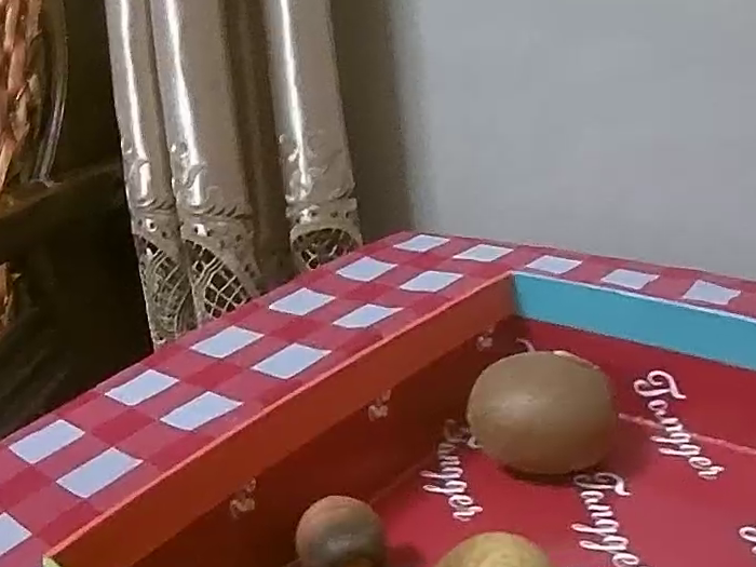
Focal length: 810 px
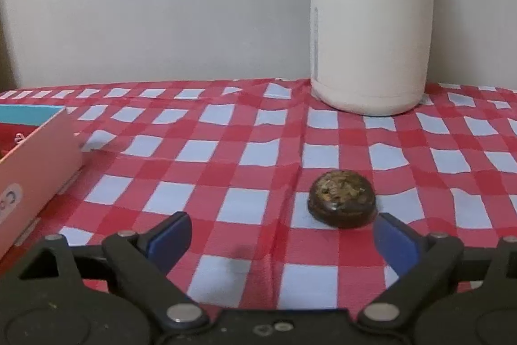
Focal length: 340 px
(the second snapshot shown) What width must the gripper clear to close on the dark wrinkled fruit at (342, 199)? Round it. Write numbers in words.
four centimetres

